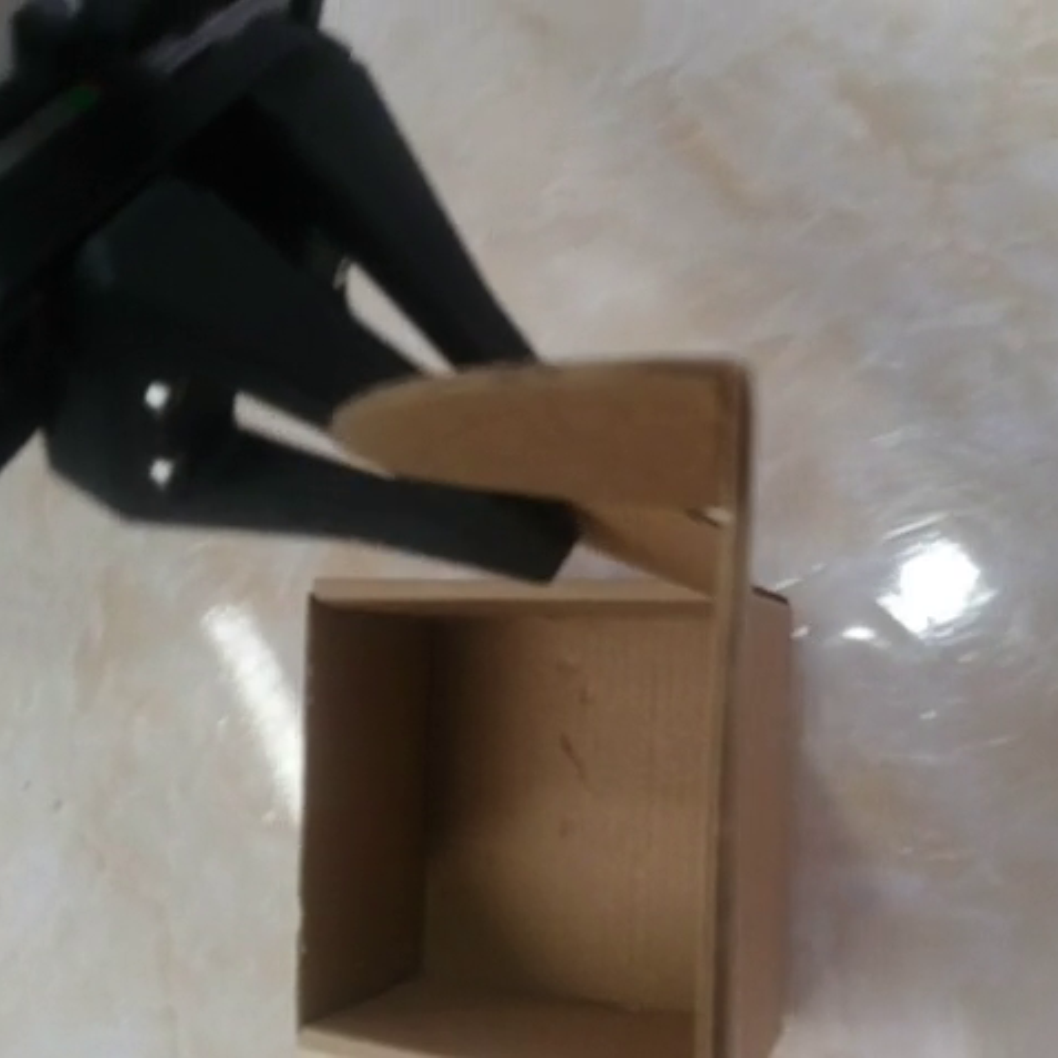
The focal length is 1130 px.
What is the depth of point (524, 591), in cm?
25.0
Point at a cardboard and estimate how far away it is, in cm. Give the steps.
Pixel: (551, 775)
Edge pixels: (307, 710), (790, 710)
Size in the image = 790 − 307 = 483 px
Actual size ≈ 12.1 cm
Depth = focal length × actual size ÷ size in the image = 1130 × 12.1 ÷ 483 = 28.3 cm
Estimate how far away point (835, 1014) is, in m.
0.275
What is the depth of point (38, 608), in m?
0.369
